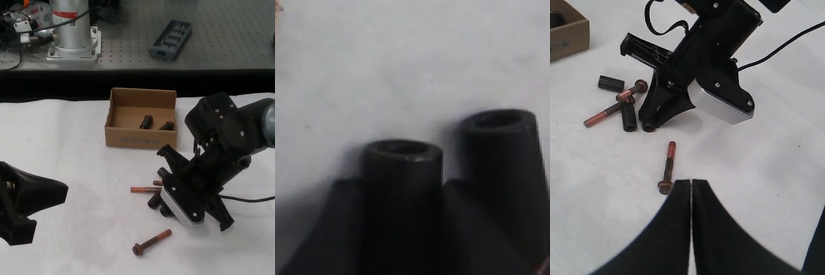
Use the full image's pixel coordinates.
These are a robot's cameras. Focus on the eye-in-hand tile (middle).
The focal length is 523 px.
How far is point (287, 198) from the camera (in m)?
0.115
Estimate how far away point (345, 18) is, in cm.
11.5
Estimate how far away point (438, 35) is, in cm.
12.3
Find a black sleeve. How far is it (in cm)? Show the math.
Pixel: (400, 229)
Edge pixels: (363, 226), (439, 226)
Size in the image = 439 - 363 = 76 px
Actual size: about 1.4 cm
Depth = focal length * actual size / size in the image = 523 * 1.4 / 76 = 9.6 cm
